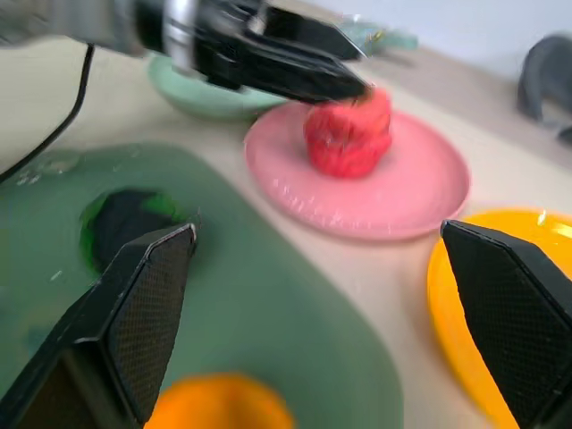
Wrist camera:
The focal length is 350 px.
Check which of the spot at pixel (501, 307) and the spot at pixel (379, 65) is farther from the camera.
spot at pixel (379, 65)
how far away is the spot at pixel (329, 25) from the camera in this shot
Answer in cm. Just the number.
24.8
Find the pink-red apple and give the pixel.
(348, 130)
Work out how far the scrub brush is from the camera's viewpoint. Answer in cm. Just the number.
not found
